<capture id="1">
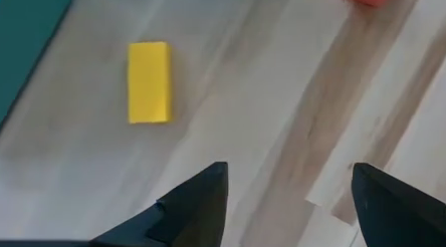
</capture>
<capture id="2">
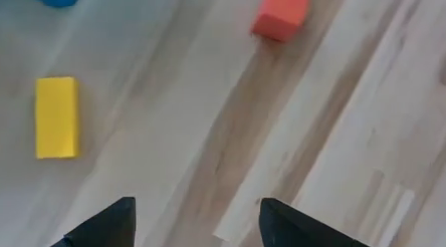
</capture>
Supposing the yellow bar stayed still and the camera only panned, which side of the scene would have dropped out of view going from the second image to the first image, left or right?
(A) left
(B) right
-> (B) right
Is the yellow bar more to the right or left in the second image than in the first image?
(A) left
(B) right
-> (A) left
